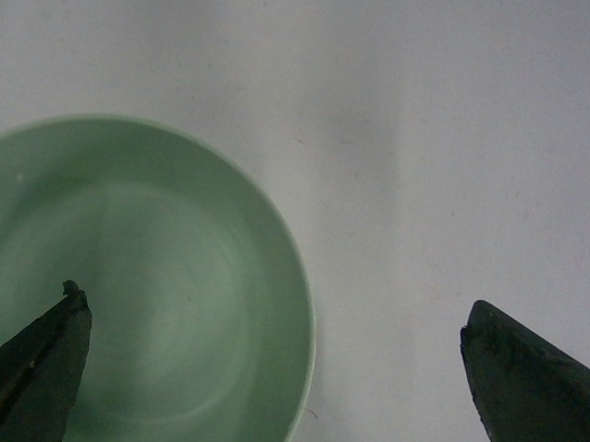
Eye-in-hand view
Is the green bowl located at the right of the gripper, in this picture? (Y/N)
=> N.
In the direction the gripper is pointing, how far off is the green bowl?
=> 2.4 inches.
